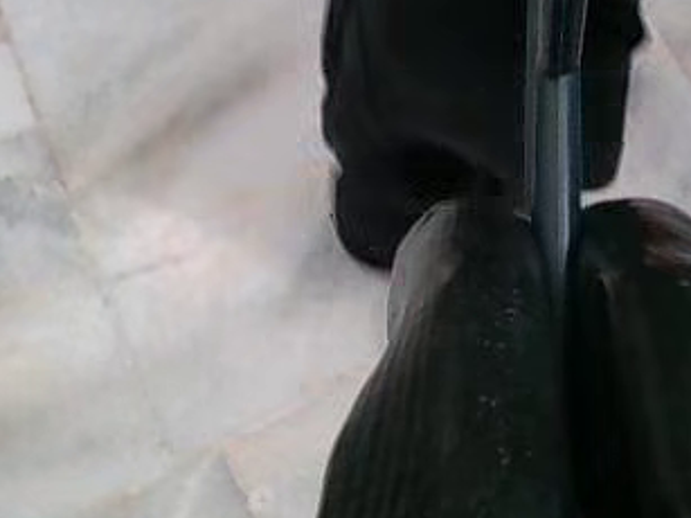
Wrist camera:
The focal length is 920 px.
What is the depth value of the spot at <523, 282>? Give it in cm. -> 7.2
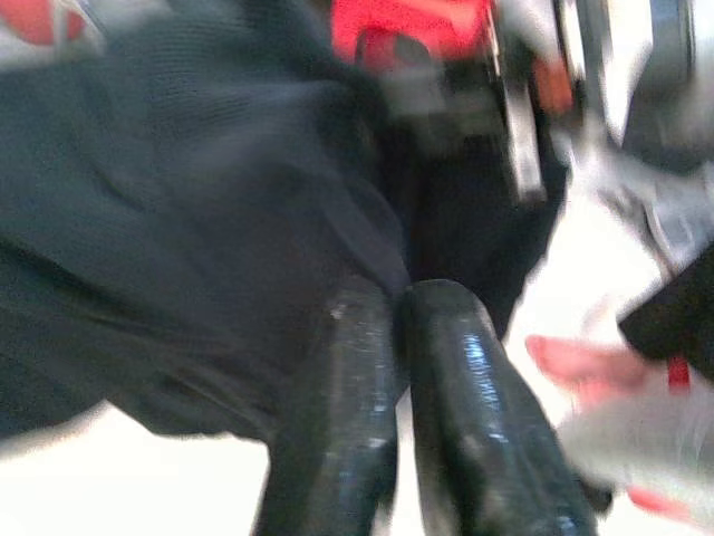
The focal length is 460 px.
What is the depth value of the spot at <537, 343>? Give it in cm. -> 95.2
